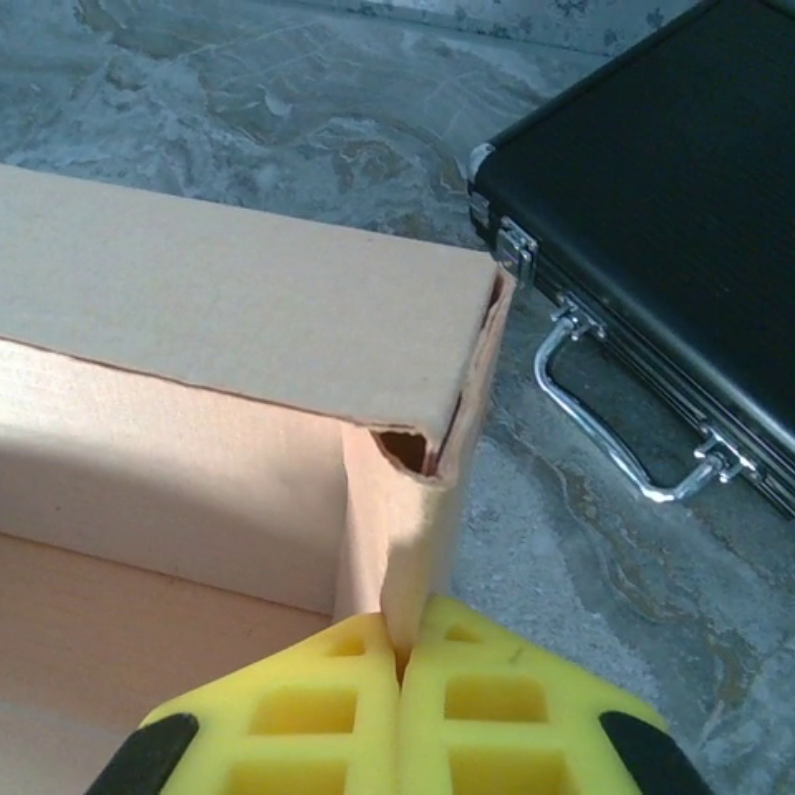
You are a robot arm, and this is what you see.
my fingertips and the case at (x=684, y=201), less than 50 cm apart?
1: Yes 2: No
1

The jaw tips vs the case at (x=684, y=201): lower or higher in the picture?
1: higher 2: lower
2

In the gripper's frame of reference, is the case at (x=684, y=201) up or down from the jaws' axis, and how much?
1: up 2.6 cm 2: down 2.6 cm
1

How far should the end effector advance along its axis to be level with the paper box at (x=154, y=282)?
1.4 cm.

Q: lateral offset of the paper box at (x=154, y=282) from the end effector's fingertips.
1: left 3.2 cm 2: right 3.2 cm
1

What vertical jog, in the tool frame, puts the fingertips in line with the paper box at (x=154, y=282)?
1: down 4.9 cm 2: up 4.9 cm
2

